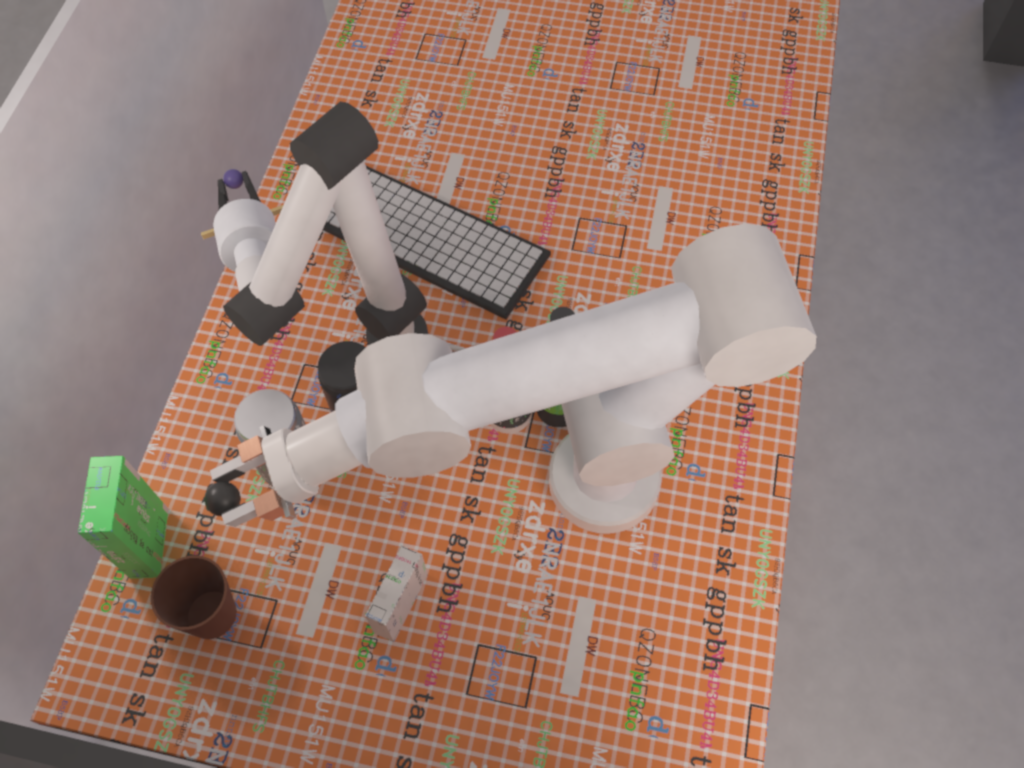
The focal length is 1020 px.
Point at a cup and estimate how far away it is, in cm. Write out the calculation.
Location: (194, 597)
Edge pixels: (155, 581), (236, 608)
Span in pixels = sqrt((236 - 155)^2 + (608 - 581)^2) = 85 px
Physical span ≈ 9.8 cm
Depth = focal length * physical span / span in pixels = 1020 * 9.8 / 85 = 117.6 cm
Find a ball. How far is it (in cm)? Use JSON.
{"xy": [221, 497], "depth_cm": 112.2}
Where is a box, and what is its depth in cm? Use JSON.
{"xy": [123, 517], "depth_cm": 116.4}
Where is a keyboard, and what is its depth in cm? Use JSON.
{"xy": [453, 246], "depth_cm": 148.8}
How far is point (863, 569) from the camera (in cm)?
210.6
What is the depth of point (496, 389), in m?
1.03
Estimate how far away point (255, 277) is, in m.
1.19
